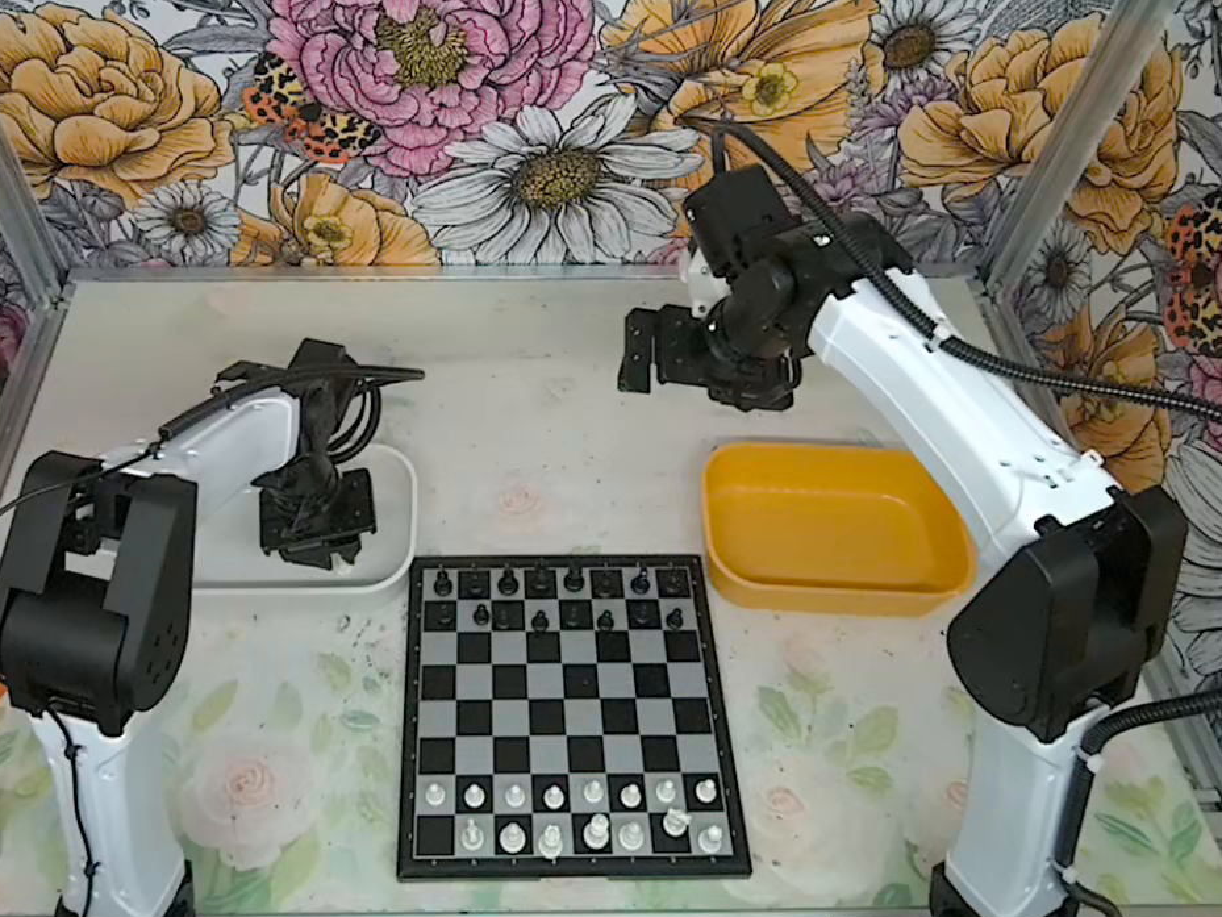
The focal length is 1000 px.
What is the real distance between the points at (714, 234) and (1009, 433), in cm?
25.0
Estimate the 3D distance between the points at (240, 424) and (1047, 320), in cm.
100.6
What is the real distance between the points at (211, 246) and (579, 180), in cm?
47.2
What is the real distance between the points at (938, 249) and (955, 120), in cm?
20.6
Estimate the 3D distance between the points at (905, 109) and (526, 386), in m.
0.53
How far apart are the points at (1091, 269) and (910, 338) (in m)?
0.70
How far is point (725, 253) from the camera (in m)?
0.71
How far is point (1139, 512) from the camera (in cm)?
50.2
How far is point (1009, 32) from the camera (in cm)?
105.0
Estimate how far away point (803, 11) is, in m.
1.03
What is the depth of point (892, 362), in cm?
57.3
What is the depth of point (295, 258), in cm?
128.4
